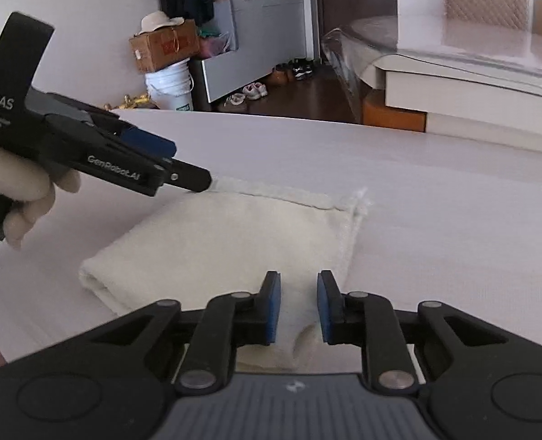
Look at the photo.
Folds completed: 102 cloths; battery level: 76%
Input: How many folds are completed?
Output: 102 cloths
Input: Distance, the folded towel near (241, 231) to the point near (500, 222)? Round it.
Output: Roughly 19 centimetres in a straight line.
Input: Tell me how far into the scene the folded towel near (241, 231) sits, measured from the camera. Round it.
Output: I'd say 22 centimetres.
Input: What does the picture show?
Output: A black robot gripper is in front of a cream cloth on a pale surface, with another black robot arm at the left touching or close to the cloth's edge.
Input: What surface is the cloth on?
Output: A smooth, pale tabletop
